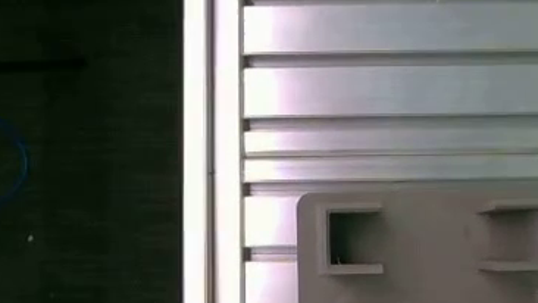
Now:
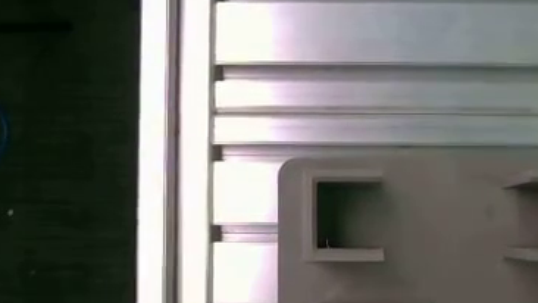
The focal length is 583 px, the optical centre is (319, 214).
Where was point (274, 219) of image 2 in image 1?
[294, 242]
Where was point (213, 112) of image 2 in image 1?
[243, 156]
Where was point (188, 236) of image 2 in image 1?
[224, 257]
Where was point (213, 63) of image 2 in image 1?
[242, 117]
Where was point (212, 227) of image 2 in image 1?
[243, 249]
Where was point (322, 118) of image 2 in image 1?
[333, 160]
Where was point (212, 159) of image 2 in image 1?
[243, 195]
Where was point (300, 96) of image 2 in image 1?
[315, 142]
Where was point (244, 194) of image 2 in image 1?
[270, 222]
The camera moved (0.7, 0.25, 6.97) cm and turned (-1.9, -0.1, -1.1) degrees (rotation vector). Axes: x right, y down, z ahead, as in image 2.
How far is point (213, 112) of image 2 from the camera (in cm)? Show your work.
Match in image 1: (243, 156)
Lens distortion: small
Corrected for the turn = (243, 156) rotated by (1.9, 0.1, 1.1) degrees = (245, 135)
Shift in x = 245 − 213 = 32 px
Pixels from centre = 245 − 319 = -74 px
Depth = (focal length × move right − pixels from centre × move ahead) ÷ shift = (583 × 0.7 − (-74) × 6.97) ÷ 32 = (408.1 − (-515.78)) ÷ 32 = 923.88 ÷ 32 = 28.9 cm
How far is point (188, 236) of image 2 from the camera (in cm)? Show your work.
Match in image 1: (224, 257)
Lens distortion: small
Corrected for the turn = (224, 257) rotated by (1.9, 0.1, 1.1) degrees = (225, 236)
Shift in x = 225 − 188 = 37 px
Pixels from centre = 225 − 319 = -94 px
Depth = (focal length × move right − pixels from centre × move ahead) ÷ shift = (583 × 0.7 − (-94) × 6.97) ÷ 37 = (408.1 − (-655.18)) ÷ 37 = 1063.28 ÷ 37 = 28.7 cm
